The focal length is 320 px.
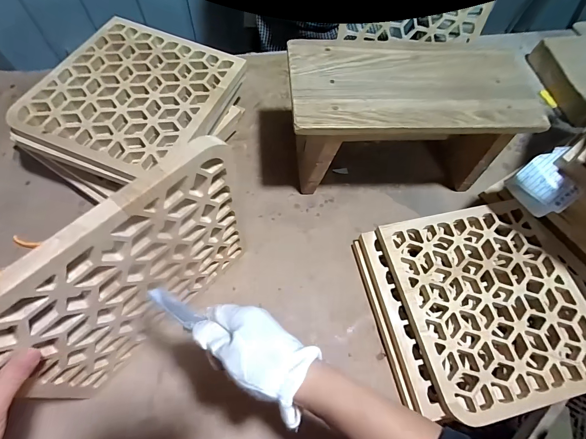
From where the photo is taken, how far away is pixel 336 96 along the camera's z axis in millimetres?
481

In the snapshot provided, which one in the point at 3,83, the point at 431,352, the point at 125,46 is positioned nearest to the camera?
the point at 431,352

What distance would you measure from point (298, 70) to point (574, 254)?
2.024 ft

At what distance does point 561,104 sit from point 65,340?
1.127m

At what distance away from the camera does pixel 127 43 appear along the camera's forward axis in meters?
0.626

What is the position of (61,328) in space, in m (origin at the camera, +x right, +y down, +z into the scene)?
(-0.222, 0.105, 0.312)

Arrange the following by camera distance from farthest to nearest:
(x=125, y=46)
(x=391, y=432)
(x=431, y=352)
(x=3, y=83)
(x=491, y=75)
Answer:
(x=3, y=83), (x=125, y=46), (x=491, y=75), (x=431, y=352), (x=391, y=432)

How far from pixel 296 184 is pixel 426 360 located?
1.221 feet

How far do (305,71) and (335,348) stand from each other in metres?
0.436

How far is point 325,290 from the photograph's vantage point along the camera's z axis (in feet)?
1.818

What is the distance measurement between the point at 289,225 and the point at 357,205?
5.63 inches

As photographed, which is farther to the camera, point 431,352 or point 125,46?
point 125,46

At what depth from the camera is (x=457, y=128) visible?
0.482 m

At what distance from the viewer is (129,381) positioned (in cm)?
46.7

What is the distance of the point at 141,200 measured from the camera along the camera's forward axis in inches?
11.09

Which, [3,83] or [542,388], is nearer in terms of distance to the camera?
[542,388]

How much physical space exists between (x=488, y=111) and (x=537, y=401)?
42.9cm

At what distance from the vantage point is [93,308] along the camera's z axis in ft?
1.078

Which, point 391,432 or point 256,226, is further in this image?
point 256,226

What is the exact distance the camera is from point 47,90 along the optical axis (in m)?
0.549

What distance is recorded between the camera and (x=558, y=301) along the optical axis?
0.552 meters

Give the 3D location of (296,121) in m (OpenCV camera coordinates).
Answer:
(0.005, -0.138, 0.456)

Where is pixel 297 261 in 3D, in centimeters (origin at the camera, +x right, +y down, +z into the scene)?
(0.8, 7.5, 57.5)
